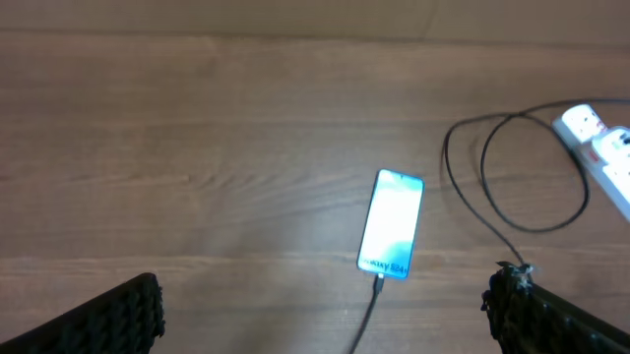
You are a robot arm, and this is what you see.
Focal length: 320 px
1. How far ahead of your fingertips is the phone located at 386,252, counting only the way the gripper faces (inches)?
12.0 in along the approach axis.
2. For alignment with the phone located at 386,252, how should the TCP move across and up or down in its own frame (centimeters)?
It's 10.4 cm to the right and 23.4 cm down in the gripper's frame.
